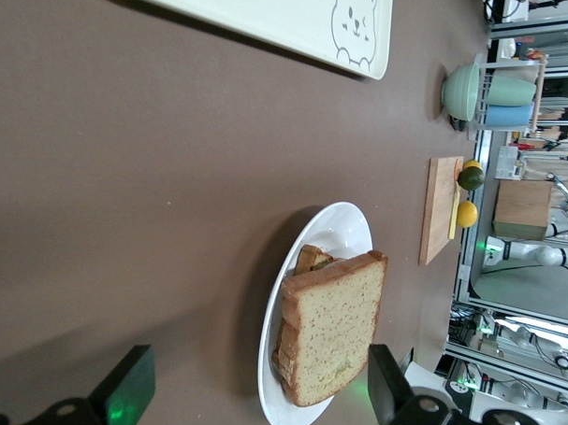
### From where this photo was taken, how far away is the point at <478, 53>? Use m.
1.085 meters

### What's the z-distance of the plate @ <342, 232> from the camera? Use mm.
388 millimeters

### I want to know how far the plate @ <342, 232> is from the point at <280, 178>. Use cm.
11.3 centimeters

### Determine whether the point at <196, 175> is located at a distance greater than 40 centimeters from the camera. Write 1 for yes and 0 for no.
0

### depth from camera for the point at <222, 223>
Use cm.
25.9 centimeters

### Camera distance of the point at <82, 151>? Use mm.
172 millimeters

